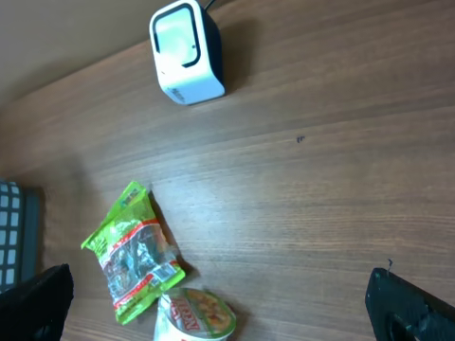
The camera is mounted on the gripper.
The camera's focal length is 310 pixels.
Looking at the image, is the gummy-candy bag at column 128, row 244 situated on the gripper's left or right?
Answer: left
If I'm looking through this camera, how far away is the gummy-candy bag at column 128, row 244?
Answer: about 45.7 centimetres
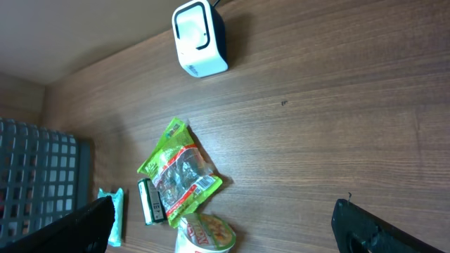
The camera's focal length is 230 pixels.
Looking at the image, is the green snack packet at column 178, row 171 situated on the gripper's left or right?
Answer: left
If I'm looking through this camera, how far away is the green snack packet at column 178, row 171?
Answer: about 43.5 centimetres
